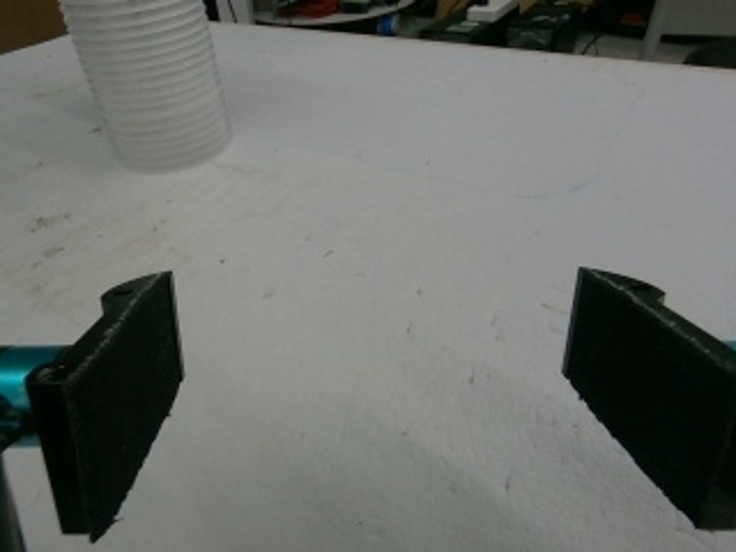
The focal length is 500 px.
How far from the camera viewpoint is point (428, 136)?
0.285 meters

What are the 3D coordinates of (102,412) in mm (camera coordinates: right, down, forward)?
(-38, 20, 68)

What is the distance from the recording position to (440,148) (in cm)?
27.3

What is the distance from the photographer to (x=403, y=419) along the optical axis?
144 mm

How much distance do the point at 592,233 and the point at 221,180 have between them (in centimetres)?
17.6

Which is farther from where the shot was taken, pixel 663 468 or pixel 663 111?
pixel 663 111

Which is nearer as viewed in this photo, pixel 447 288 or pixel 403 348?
pixel 403 348

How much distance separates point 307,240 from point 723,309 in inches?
5.86

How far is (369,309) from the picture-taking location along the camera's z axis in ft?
0.588

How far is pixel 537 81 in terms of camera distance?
0.341 m

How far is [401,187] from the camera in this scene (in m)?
0.244

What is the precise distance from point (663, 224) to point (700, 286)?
3.8 cm

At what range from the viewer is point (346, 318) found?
0.176m

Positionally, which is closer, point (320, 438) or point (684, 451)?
point (684, 451)

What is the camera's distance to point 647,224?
0.212 m

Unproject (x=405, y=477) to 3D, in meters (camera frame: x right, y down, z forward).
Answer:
(0.010, 0.052, 0.131)

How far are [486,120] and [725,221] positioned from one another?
13.2 cm

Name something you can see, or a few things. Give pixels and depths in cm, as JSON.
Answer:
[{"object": "white mat", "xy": [431, 173], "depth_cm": 25.3}]
